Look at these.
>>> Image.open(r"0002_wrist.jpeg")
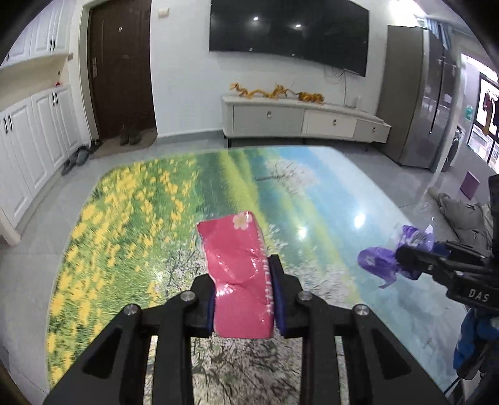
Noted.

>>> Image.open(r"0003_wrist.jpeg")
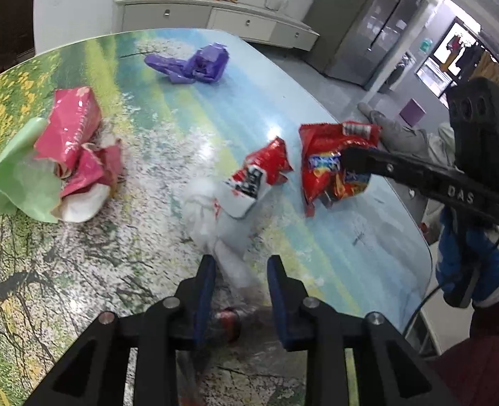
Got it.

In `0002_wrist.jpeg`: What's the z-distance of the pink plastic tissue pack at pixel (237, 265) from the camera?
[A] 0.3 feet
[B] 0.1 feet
A
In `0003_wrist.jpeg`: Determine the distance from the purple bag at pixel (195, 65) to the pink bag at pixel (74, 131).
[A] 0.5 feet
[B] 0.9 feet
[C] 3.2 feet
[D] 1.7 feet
A
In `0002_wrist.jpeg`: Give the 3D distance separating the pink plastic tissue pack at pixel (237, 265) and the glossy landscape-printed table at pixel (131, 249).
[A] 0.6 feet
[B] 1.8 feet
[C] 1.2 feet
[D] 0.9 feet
A
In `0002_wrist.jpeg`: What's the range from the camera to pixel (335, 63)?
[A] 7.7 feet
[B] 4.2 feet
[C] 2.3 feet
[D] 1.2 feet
B
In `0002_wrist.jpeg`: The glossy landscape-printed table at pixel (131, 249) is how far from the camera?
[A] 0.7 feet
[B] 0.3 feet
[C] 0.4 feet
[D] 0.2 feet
A
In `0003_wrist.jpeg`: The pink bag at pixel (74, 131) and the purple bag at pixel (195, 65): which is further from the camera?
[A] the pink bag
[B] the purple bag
B
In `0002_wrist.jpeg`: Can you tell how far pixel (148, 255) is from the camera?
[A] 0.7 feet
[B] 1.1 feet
A
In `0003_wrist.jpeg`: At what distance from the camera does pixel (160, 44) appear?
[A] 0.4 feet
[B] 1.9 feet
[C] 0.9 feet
C
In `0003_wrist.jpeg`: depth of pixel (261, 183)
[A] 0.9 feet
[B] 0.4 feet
B
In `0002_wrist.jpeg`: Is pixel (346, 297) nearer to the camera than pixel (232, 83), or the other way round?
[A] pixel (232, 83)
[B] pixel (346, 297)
B
